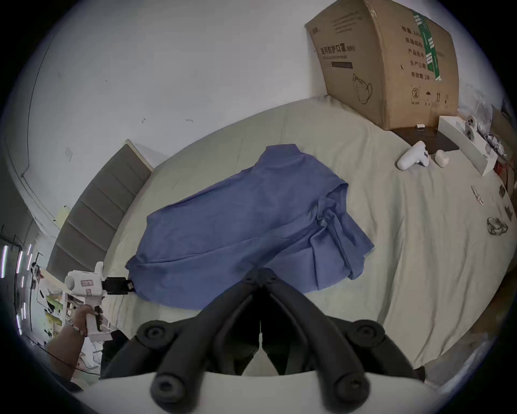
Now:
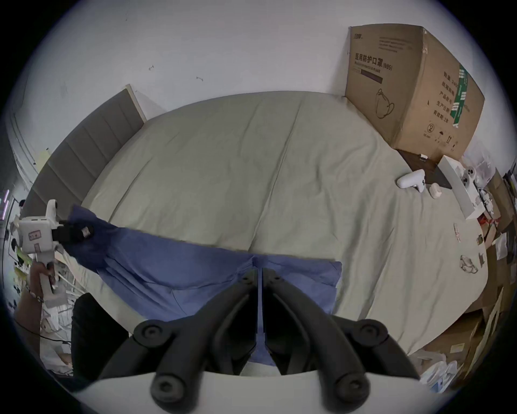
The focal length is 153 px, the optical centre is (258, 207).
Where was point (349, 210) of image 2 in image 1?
[349, 212]
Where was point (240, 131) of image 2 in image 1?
[234, 161]
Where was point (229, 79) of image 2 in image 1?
[216, 112]
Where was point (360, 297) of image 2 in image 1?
[376, 302]
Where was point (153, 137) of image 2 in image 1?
[161, 184]
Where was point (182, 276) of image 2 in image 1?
[198, 307]
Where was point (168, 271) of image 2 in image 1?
[187, 304]
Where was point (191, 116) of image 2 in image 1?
[190, 157]
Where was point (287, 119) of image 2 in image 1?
[276, 137]
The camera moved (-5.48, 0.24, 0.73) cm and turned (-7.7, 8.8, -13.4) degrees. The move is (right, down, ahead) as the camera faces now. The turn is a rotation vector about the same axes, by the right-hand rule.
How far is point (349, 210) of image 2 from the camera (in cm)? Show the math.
Match in image 1: (349, 212)
Lens distortion: too large to triangulate
Depth ≈ 27.4 cm
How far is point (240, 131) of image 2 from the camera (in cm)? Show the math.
Match in image 1: (234, 161)
Lens distortion: too large to triangulate
Depth ≈ 48.2 cm
